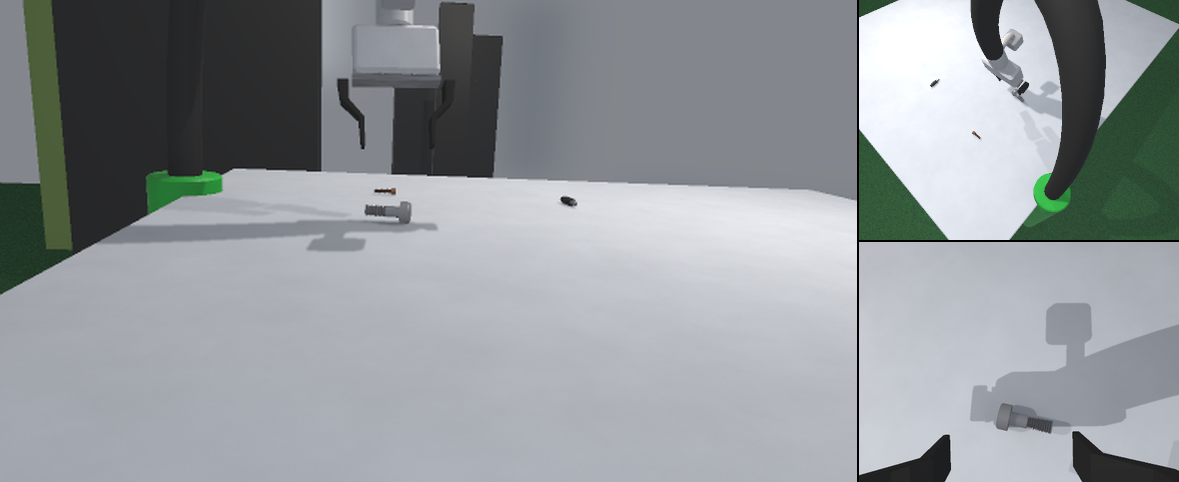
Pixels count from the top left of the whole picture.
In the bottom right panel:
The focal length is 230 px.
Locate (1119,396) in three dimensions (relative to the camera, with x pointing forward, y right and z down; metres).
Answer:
(0.220, 0.095, 0.033)

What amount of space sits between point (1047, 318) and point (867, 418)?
20.5cm

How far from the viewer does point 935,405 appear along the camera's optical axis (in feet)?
0.710

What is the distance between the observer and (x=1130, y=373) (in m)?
0.227

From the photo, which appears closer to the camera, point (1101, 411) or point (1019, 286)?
point (1101, 411)

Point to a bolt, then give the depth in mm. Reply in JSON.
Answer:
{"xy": [1020, 420], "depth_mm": 195}

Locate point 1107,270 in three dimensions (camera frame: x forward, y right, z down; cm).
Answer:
(27.0, 10.3, -10.7)

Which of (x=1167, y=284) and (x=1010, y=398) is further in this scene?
(x=1167, y=284)

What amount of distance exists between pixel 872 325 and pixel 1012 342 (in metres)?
0.156

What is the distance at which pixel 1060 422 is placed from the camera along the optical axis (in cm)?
21.1

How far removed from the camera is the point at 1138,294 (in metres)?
0.258

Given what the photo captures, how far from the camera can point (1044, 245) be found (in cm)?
28.3

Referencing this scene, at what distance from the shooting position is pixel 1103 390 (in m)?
0.222

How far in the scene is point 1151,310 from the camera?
0.251 m

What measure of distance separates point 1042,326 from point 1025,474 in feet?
0.472

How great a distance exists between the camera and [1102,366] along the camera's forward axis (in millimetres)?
229
